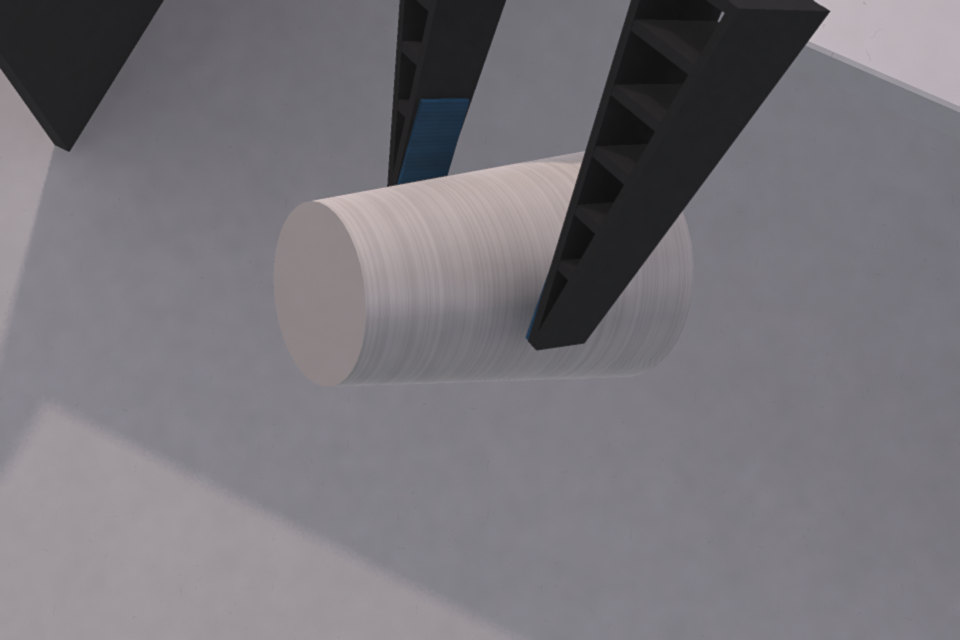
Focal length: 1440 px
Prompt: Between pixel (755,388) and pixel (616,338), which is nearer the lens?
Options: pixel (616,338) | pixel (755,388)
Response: pixel (616,338)

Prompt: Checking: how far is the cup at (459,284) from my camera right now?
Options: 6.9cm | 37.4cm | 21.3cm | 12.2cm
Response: 37.4cm

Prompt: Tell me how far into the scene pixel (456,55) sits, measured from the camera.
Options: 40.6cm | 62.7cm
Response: 40.6cm

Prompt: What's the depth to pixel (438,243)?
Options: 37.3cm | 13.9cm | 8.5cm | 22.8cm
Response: 37.3cm

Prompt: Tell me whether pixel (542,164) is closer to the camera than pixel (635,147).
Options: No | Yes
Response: No

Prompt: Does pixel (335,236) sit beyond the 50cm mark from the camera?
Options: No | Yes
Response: No

